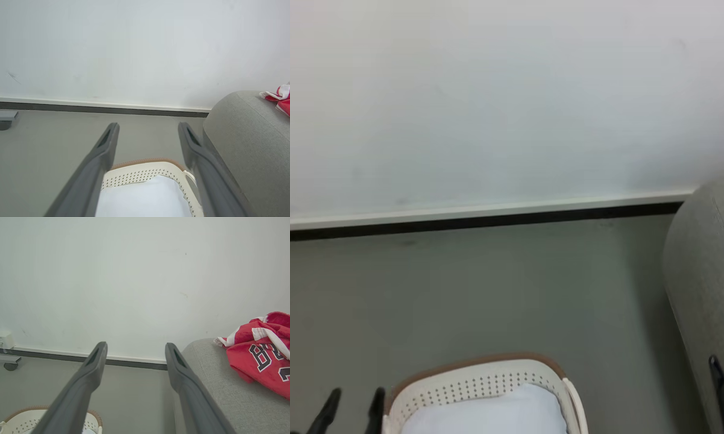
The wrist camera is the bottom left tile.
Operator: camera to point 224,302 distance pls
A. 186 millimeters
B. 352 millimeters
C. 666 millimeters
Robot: C.
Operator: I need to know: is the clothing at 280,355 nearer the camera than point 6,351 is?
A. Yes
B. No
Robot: A.
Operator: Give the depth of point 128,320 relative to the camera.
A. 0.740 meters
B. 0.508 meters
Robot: A.
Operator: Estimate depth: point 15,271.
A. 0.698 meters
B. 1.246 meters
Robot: A.
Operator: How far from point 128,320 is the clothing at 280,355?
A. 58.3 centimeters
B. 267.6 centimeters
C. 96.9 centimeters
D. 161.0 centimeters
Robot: A.
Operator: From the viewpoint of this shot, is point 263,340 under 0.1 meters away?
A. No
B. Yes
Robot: A.
